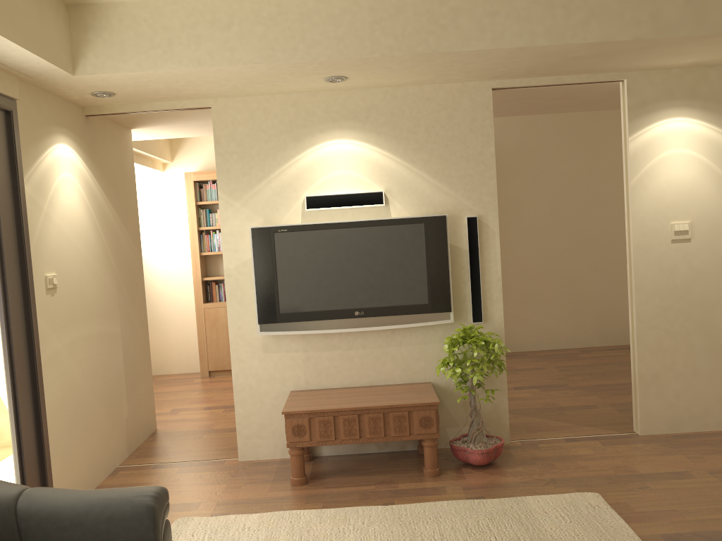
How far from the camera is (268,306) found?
435cm

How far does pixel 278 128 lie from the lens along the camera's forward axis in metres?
4.39

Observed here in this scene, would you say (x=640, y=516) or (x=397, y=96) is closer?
(x=640, y=516)

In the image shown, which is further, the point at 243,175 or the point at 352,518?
the point at 243,175

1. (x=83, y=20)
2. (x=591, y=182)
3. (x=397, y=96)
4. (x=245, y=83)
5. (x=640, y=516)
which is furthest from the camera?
(x=591, y=182)

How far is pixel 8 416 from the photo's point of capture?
3.34 metres

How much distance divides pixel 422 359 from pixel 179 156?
4.58 meters

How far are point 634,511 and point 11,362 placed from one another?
3.46 m

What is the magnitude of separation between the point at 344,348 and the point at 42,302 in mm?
1966

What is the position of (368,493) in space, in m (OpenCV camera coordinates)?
(0.05, 1.37, 3.83)

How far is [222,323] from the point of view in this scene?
744 centimetres

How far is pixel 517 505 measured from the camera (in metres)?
3.53

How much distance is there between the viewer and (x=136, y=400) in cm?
504

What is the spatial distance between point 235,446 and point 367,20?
10.6 feet

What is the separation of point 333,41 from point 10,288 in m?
2.25

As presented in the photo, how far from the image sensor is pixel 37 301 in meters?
3.60

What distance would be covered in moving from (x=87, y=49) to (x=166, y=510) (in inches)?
103

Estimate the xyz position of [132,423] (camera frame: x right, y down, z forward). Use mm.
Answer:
(-1800, 1206, 4919)

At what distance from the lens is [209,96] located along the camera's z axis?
4.30m

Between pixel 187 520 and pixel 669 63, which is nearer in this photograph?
pixel 187 520

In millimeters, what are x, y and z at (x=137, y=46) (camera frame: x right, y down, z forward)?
(-1285, -1289, 3588)

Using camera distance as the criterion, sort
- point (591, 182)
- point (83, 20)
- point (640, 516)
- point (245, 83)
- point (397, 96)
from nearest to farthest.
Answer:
1. point (640, 516)
2. point (83, 20)
3. point (245, 83)
4. point (397, 96)
5. point (591, 182)

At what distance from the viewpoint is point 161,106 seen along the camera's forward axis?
4.38 meters
